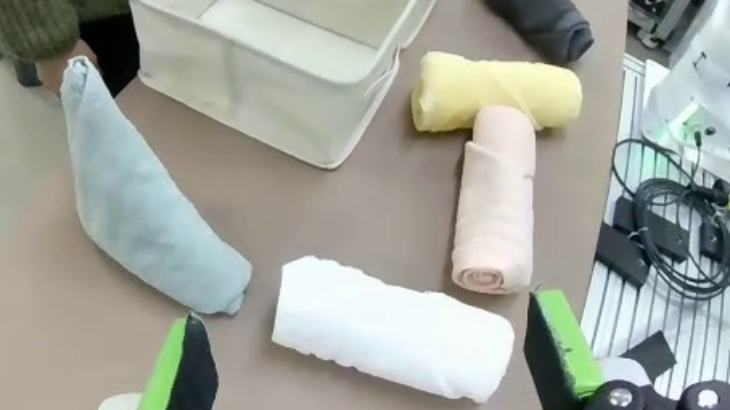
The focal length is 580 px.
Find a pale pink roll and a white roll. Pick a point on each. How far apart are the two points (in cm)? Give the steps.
Pale pink roll: pixel (492, 256), depth ≈ 52.9 cm
White roll: pixel (425, 341), depth ≈ 47.5 cm
Difference in the image plane ≈ 9.8 cm
Depth difference = 52.9 − 47.5 = 5.4 cm
Total distance = √(difference in the image plane² + depth difference²) = √(9.8² + 5.4²) = 11.2 cm
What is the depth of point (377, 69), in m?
0.58
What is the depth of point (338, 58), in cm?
75.5
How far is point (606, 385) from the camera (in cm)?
8.8
